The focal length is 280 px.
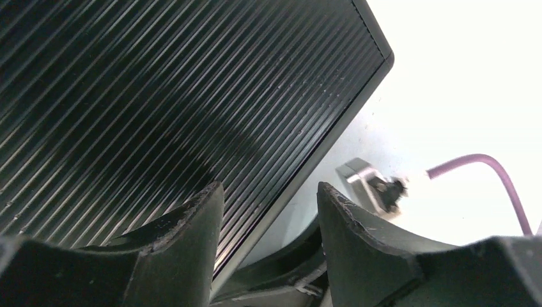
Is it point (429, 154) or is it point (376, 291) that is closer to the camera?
point (376, 291)

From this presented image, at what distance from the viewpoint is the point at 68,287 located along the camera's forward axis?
41mm

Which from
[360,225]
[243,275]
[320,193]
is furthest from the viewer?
[243,275]

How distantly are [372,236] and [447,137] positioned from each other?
1.164 feet

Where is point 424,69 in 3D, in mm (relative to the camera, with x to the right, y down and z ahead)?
(168, -94, 302)

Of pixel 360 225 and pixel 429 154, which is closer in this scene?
pixel 360 225

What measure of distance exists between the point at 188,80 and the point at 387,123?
232 mm

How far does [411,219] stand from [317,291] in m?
0.24

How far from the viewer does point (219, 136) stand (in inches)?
6.00

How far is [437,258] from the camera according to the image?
0.04 m

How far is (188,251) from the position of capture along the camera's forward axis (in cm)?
8.6

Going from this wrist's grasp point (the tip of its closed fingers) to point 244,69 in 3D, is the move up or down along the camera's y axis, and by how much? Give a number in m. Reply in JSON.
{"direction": "up", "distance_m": 0.064}

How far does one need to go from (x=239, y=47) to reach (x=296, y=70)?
0.04 metres

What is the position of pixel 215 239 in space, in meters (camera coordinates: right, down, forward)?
(-0.026, 0.039, 0.126)

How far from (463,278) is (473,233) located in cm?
56.6

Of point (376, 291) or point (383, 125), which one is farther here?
point (383, 125)

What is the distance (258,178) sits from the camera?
0.17 m

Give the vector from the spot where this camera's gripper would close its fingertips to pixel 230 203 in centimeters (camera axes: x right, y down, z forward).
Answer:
(-2.4, 1.2, 1.7)

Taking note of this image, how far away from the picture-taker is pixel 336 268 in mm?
103

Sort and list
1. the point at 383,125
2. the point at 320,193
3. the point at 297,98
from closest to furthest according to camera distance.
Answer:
the point at 320,193, the point at 297,98, the point at 383,125

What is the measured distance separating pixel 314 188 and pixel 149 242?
216 mm

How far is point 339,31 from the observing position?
16.9 centimetres

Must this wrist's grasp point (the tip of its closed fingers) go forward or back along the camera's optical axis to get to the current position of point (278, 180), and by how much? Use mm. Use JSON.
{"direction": "forward", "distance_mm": 29}

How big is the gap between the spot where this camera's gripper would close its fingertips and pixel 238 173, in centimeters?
2.4

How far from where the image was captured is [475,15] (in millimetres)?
319

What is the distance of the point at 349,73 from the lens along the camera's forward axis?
0.18m

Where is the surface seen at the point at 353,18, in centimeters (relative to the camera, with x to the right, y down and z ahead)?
(5.1, -8.5, 17.2)
